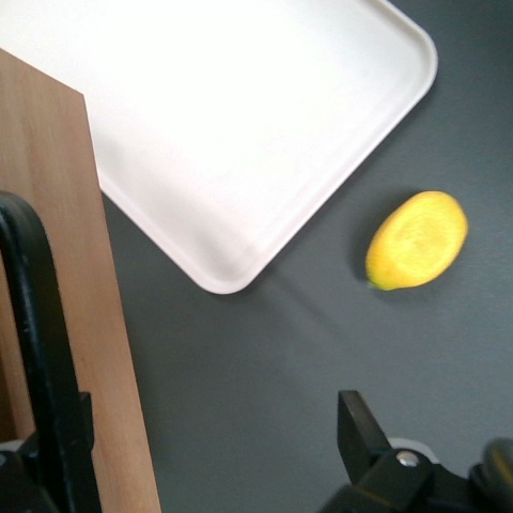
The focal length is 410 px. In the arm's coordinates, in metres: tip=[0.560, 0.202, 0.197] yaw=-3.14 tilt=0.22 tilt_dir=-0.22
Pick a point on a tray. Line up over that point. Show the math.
Tray: at (213, 127)
Where the gripper would land: (281, 297)
Offset right in the image ≈ -0.058 m
Offset up in the image ≈ 0.151 m
Image right, in the arm's axes = (cos(yaw), sin(yaw)) = (cos(-3.14), sin(-3.14)) = (-1.000, -0.002)
Image up, in the arm's axes = (-sin(yaw), cos(yaw)) = (0.002, -1.000)
Move = offset right · image right + offset up · image up = -0.058 · (-1.000, -0.002) + 0.151 · (0.002, -1.000) = (0.058, -0.151) m
Goal = tip + move = (0.560, 0.202) + (0.058, -0.151) = (0.618, 0.051) m
Length of the move = √(0.058² + (-0.151)²) = 0.162 m
Already lined up (within 0.02 m)? 0.162 ≥ 0.02, so no
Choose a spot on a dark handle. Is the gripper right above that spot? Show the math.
Dark handle: at (30, 310)
Where the gripper would land: (281, 297)
Offset right in the image ≈ -0.032 m
Offset up in the image ≈ 0.044 m (measured parallel to the ground, though from here the point appears below the landing spot)
Image right, in the arm's axes = (cos(yaw), sin(yaw)) = (cos(-3.14), sin(-3.14)) = (-1.000, -0.002)
Image up, in the arm's axes = (-sin(yaw), cos(yaw)) = (0.002, -1.000)
Move = offset right · image right + offset up · image up = -0.032 · (-1.000, -0.002) + 0.044 · (0.002, -1.000) = (0.032, -0.044) m
Goal = tip + move = (0.560, 0.202) + (0.032, -0.044) = (0.592, 0.158) m
Length of the move = √(0.032² + (-0.044)²) = 0.054 m
Lined up (within 0.02 m)? 0.054 ≥ 0.02, so no
